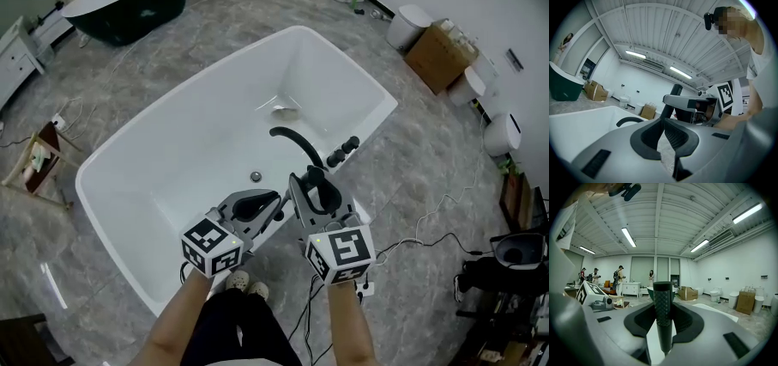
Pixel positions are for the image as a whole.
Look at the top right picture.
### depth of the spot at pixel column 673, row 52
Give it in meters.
1.857 m

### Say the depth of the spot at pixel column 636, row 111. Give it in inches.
90.8 in

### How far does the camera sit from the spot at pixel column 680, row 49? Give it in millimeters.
1630 mm

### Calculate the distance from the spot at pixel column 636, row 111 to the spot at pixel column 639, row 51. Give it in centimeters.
301.8 cm

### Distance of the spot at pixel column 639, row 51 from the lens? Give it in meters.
2.289 m

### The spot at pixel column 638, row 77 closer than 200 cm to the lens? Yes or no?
no

